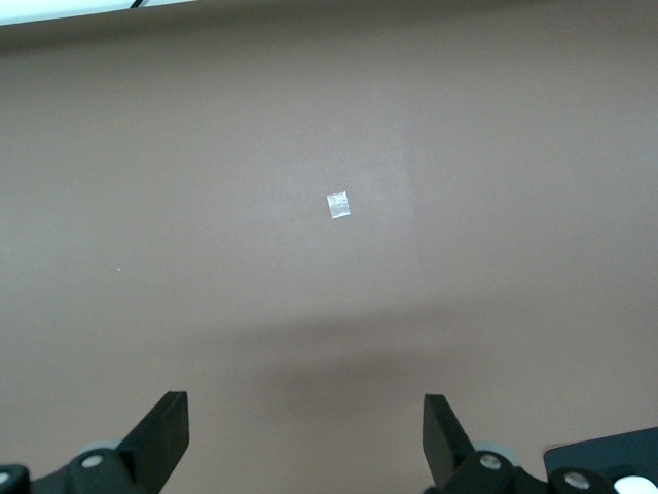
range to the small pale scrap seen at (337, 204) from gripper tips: 0.360 meters
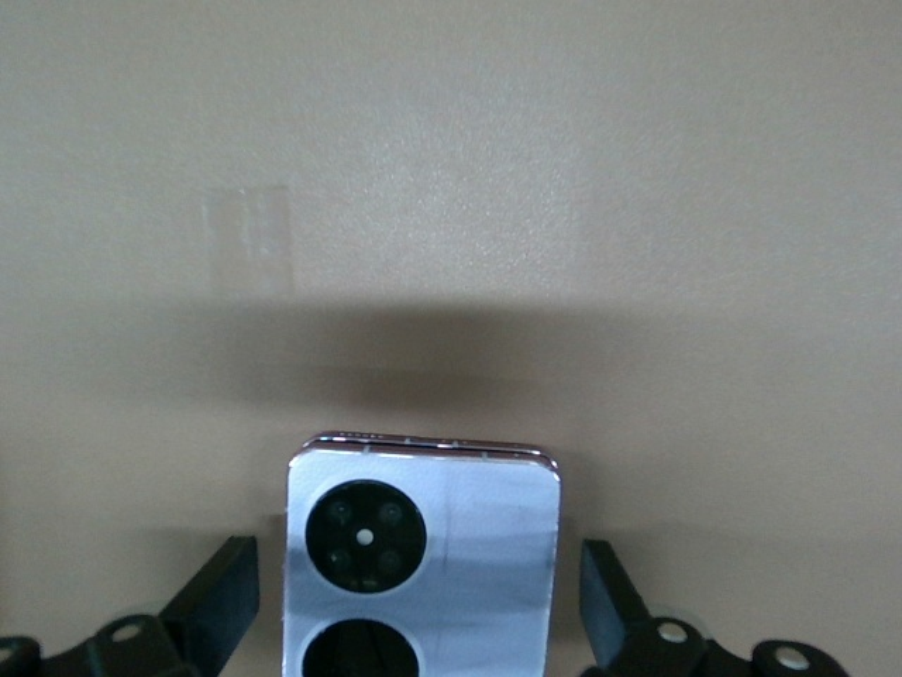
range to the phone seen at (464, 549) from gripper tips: 0.027 meters
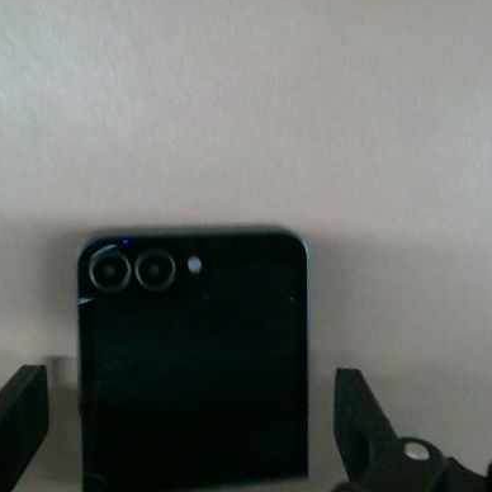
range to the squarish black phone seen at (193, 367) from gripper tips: 0.020 meters
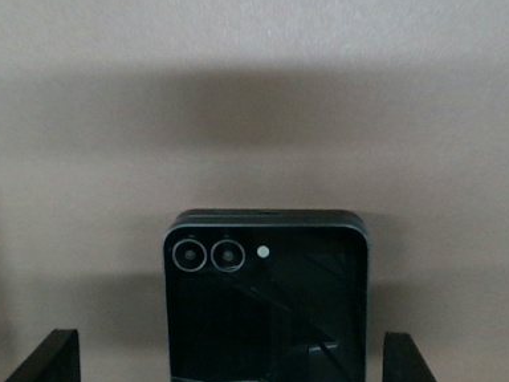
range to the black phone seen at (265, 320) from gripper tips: 0.015 meters
